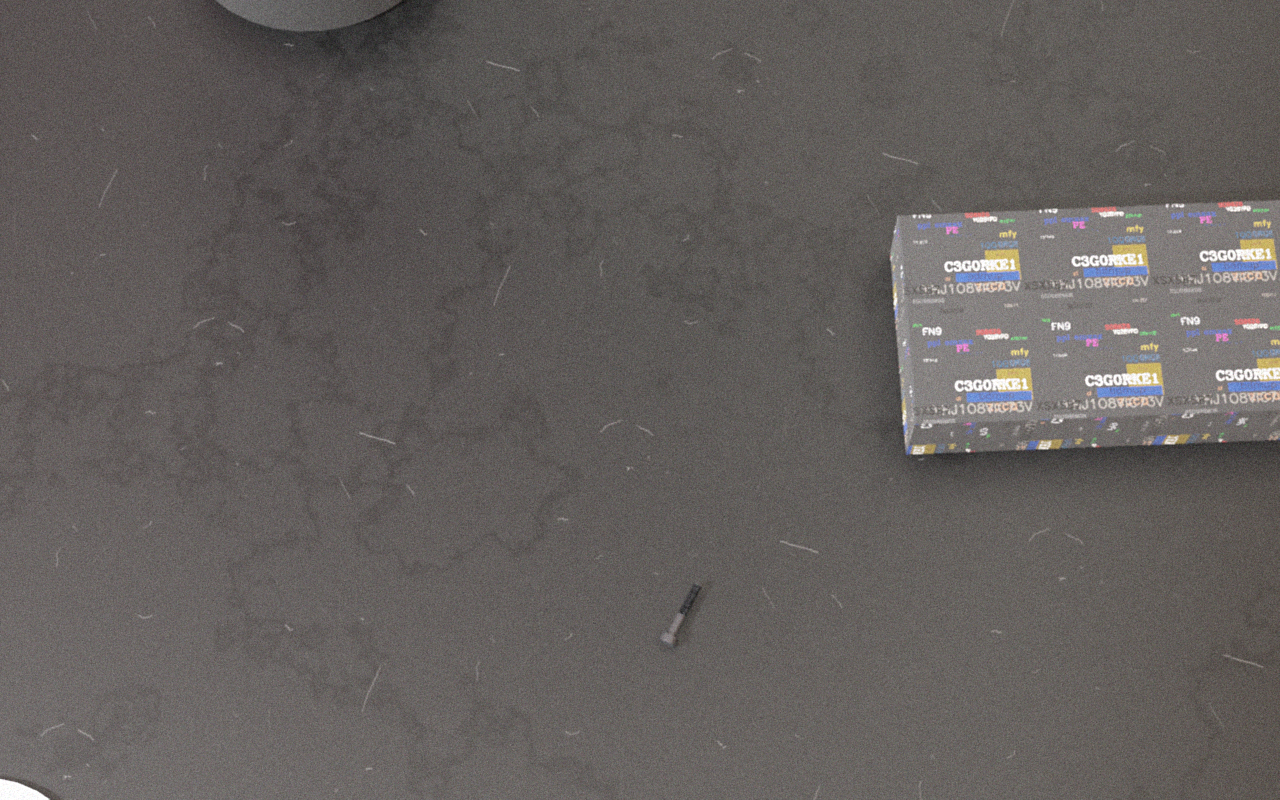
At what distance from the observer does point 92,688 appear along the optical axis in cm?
81.3

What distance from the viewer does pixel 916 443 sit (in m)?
0.82

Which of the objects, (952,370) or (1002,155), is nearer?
(952,370)

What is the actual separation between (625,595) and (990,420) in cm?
16.1

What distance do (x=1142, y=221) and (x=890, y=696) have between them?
0.22 m

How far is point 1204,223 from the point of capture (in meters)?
0.82

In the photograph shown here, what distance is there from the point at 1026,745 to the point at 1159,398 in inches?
5.71

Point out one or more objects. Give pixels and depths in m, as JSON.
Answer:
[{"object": "bolt", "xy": [680, 618], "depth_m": 0.809}]

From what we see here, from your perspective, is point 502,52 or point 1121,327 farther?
point 502,52

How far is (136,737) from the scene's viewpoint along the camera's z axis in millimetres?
806

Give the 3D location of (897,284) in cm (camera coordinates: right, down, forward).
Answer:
(10.6, -4.8, 84.1)

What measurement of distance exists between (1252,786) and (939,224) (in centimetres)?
25.1

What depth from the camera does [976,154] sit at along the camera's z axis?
2.886 ft

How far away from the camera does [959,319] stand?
81.2cm

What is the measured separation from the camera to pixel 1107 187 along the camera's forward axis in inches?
34.35

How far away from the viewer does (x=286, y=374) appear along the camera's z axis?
856mm

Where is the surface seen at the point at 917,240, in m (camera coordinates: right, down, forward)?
(0.112, -0.064, 0.825)

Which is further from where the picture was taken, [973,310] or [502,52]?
[502,52]
